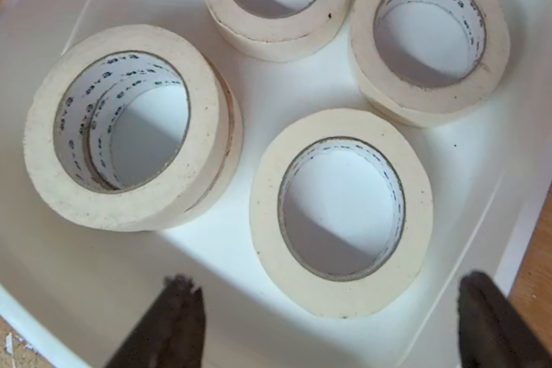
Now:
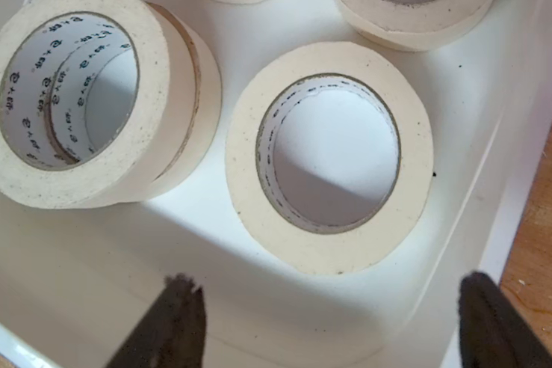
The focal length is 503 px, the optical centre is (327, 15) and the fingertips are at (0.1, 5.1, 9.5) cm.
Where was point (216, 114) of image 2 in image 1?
[237, 159]
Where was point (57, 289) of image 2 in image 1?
[81, 304]
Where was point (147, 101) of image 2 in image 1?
[195, 141]
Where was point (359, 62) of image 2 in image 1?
[375, 131]
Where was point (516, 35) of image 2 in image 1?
[509, 127]
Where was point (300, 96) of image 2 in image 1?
[315, 153]
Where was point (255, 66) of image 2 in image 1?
[281, 121]
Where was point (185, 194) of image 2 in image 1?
[201, 229]
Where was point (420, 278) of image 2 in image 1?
[411, 330]
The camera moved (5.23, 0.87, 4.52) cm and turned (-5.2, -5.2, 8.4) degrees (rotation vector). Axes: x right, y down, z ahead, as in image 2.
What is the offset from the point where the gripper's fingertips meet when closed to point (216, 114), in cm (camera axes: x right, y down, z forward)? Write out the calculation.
Match in image 1: (237, 159)
Lens distortion: small
Corrected for the turn = (237, 159) rotated by (5.2, 5.2, -8.4) degrees = (303, 118)
Disparity in x = 303 - 216 = 87 px
Pixels from centre = 303 - 327 = -24 px
Depth = (focal length · move right - pixels from centre · move ahead) / disparity = (503 · 5.23 - (-24) · 4.52) / 87 = (2630.69 - (-108.48)) / 87 = 2739.17 / 87 = 31.5 cm
Right of the camera ≈ -6.9 cm
Down from the camera ≈ 5.8 cm
Offset = (right, down, depth) - fingertips = (-6.9, 5.8, 31.5) - (0.1, 5.1, 9.5) = (-7.0, 0.7, 22.0) cm
Is that point where the fingertips would close? no
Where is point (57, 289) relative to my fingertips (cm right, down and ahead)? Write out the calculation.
Match in image 1: (81, 304)
Lens distortion: small
Corrected for the turn = (81, 304) rotated by (5.2, 5.2, -8.4) degrees = (183, 264)
Disparity in x = 183 - 57 = 126 px
Pixels from centre = 183 - 327 = -144 px
Depth = (focal length · move right - pixels from centre · move ahead) / disparity = (503 · 5.23 - (-144) · 4.52) / 126 = (2630.69 - (-650.88)) / 126 = 3281.57 / 126 = 26.0 cm
Right of the camera ≈ -14.0 cm
Down from the camera ≈ 13.2 cm
Offset = (right, down, depth) - fingertips = (-14.0, 13.2, 26.0) - (0.1, 5.1, 9.5) = (-14.1, 8.1, 16.5) cm
Is that point where the fingertips would close? no
